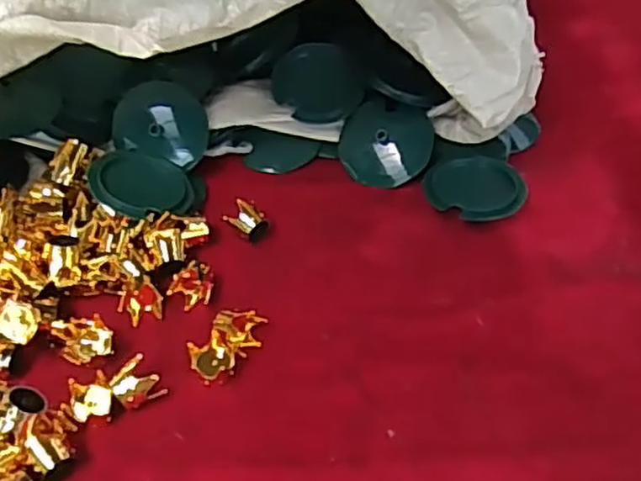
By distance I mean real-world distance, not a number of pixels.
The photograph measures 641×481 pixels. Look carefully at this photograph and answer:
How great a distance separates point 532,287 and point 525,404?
8.8 cm

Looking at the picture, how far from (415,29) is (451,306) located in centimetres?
20.0

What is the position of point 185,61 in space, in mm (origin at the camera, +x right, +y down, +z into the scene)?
(-111, -147, 554)

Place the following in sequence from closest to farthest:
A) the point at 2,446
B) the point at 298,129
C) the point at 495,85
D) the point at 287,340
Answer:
the point at 2,446
the point at 287,340
the point at 495,85
the point at 298,129

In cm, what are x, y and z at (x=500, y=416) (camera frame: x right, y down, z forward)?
(10.4, 10.2, 38.8)

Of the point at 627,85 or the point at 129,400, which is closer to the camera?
the point at 129,400

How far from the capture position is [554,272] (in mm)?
458

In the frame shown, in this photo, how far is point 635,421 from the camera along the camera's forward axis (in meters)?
0.379

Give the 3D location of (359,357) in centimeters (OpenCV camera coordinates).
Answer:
(2.4, 7.3, 41.7)

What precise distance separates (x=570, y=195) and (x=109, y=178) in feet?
1.141

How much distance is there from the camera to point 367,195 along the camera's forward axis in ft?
1.718

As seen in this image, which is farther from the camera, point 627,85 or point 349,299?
point 627,85

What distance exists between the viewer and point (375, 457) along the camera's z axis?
0.376m

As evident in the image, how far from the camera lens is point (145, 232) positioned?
483 mm

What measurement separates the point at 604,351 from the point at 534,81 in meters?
0.204

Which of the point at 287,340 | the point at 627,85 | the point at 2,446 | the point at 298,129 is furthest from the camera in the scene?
the point at 627,85

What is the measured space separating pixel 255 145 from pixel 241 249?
11.8cm

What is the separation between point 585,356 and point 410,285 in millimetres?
117

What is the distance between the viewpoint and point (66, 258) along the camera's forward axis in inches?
17.66

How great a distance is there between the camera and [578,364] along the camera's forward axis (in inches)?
15.98

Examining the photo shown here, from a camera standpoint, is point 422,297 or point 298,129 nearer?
point 422,297

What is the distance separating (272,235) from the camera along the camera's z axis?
49.2cm

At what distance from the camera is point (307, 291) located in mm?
452
